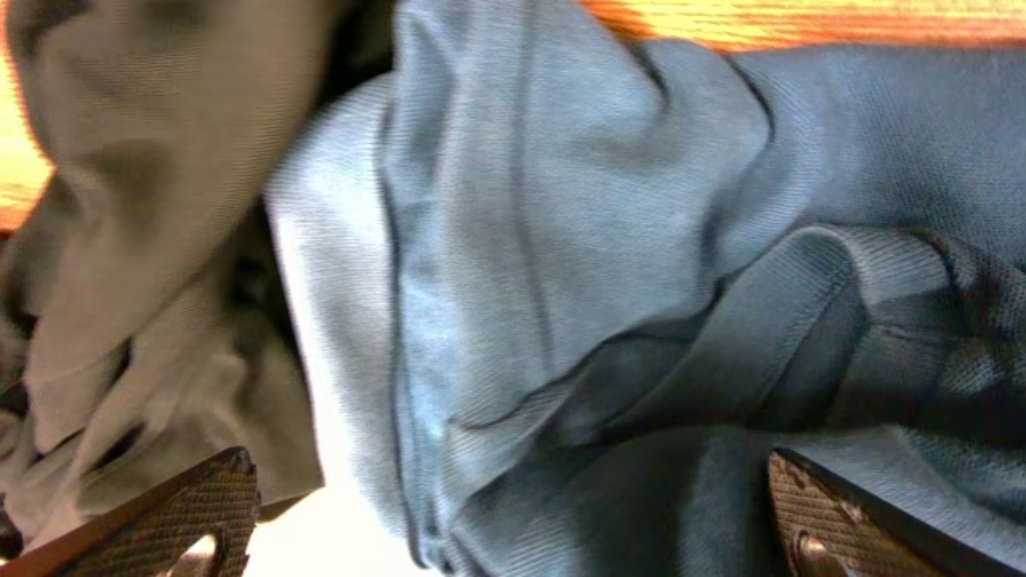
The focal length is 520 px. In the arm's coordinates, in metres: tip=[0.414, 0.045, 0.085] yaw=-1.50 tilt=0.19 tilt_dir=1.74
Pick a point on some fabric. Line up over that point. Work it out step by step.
Fabric: pixel (653, 250)
Where the gripper would land: (554, 304)
Offset right in the picture ≈ 0.025 m
Offset up in the picture ≈ 0.023 m
Picture right, in the arm's axes = (cos(yaw), sin(yaw)) = (cos(-1.50), sin(-1.50)) = (0.071, -0.997)
Picture up, in the arm's axes = (-sin(yaw), cos(yaw)) = (0.997, 0.071)
Move = offset right × picture right + offset up × picture up = 0.025 × (0.071, -0.997) + 0.023 × (0.997, 0.071) = (0.025, -0.023) m
Goal = tip + move = (0.414, 0.045) + (0.025, -0.023) = (0.439, 0.022) m
Distance to move = √(0.025² + (-0.023)²) = 0.034 m
Lined up before the move (within 0.02 m)? 0.034 ≥ 0.02, so no
